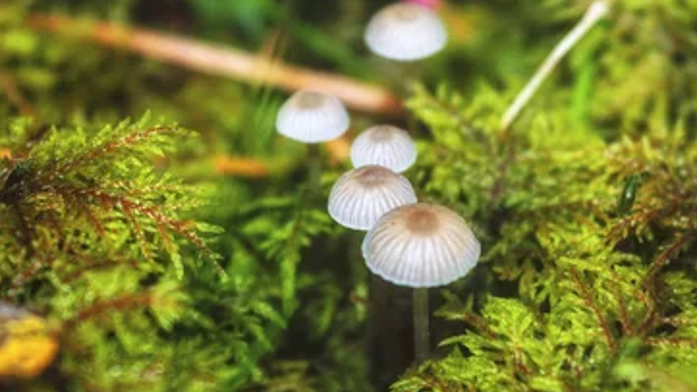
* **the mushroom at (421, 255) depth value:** 10 cm
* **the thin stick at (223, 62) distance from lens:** 14 cm
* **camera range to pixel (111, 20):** 14 cm
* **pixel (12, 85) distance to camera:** 12 cm
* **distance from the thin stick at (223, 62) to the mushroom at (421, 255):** 6 cm
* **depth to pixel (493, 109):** 12 cm
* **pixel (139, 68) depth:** 14 cm
